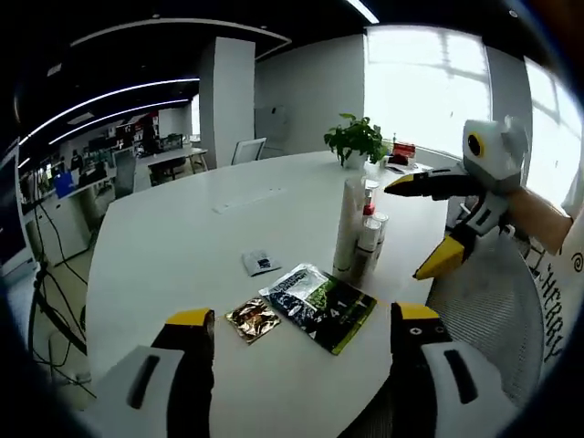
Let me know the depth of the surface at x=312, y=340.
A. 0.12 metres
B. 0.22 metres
B.
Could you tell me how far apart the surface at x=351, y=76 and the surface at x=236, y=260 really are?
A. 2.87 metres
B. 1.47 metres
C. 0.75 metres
A.
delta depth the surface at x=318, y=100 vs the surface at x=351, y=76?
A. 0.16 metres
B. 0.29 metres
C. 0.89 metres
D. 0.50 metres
D.
